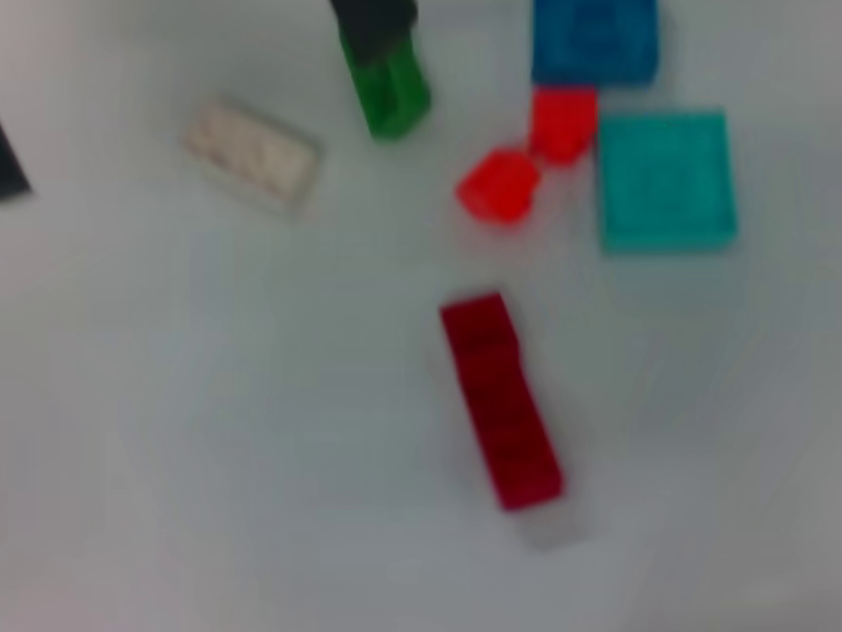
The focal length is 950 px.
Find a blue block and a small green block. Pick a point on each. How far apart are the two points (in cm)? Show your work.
Blue block: pixel (595, 0), depth ≈ 24.8 cm
Small green block: pixel (392, 90), depth ≈ 23.9 cm
Difference across the image ≈ 5.8 cm
Depth difference = 24.8 − 23.9 = 0.9 cm
Straight-line distance = √(difference across the image² + depth difference²) = √(5.8² + 0.9²) = 5.9 cm
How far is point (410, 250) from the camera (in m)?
0.245
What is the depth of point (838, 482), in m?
0.229
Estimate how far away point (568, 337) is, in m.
0.238
